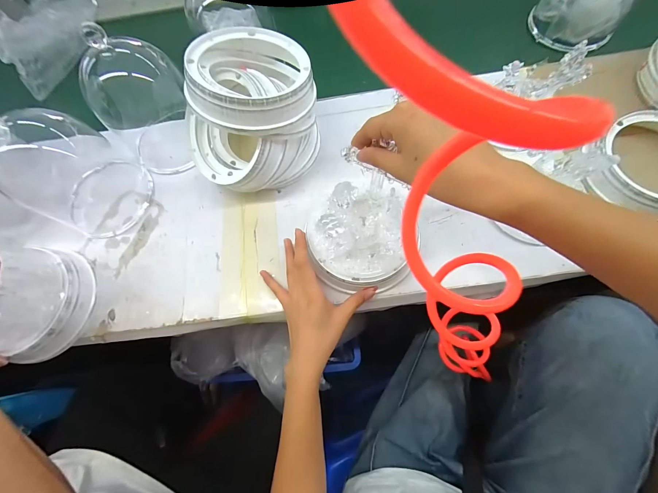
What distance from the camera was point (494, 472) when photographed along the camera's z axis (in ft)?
1.34

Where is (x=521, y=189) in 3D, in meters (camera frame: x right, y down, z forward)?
(0.121, -0.036, 0.183)

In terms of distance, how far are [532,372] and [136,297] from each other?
548 millimetres

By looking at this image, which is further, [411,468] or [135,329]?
[411,468]

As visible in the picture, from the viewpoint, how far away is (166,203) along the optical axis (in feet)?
1.45

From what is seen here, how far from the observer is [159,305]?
391 mm

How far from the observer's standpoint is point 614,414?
0.32 meters

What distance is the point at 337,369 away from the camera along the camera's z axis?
2.228 ft

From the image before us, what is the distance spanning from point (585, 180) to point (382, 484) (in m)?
0.51

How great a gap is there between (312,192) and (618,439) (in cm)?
46.8

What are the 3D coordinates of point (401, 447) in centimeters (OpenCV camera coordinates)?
(11.0, 30.7, 44.1)

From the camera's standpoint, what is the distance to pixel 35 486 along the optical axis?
27.1 cm

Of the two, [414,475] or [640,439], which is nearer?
[640,439]

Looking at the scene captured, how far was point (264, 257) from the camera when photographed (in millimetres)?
402

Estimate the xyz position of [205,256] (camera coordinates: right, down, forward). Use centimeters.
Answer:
(-17.6, 1.5, 41.1)

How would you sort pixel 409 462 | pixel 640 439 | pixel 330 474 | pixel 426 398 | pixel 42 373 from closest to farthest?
pixel 640 439 < pixel 409 462 < pixel 426 398 < pixel 330 474 < pixel 42 373

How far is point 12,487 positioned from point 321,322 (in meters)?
0.31

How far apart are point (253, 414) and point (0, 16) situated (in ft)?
2.72

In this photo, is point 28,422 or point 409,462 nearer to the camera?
point 409,462

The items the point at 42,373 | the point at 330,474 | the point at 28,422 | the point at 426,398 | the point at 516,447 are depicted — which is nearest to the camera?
the point at 516,447

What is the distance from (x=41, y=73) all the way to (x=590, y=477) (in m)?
1.02

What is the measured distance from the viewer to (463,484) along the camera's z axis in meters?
0.40

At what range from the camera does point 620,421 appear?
320 millimetres
